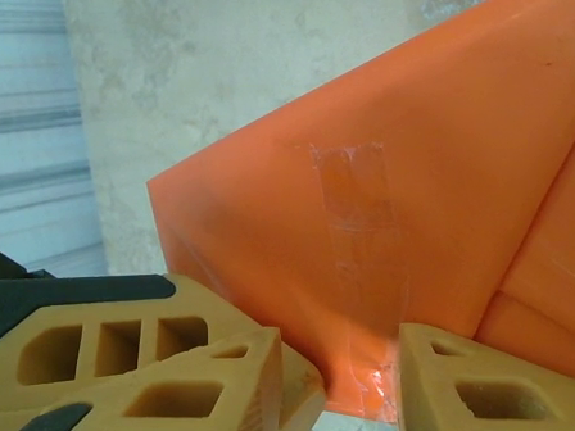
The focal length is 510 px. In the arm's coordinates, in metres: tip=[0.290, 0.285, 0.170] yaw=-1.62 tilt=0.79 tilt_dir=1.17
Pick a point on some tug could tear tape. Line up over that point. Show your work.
Tug could tear tape: at (356, 198)
Spot straight below the gripper: (362, 337)
Gap right in the picture ≈ 0.000 m
Gap up in the picture ≈ 0.028 m
Picture right, in the arm's axes = (cos(yaw), sin(yaw)) = (cos(-1.62), sin(-1.62)) = (-0.049, -0.999)
Picture up, in the arm's axes = (-sin(yaw), cos(yaw)) = (0.999, -0.049)
Move = gap right × picture right + gap up × picture up = 0.000 × (-0.049, -0.999) + 0.028 × (0.999, -0.049) = (0.028, -0.001) m
Goal = tip + move = (0.290, 0.285) + (0.028, -0.001) = (0.318, 0.284) m
Length of the move = √(0.028² + (-0.001)²) = 0.028 m
Lined up before moving (within 0.02 m)? 0.028 ≥ 0.02, so no
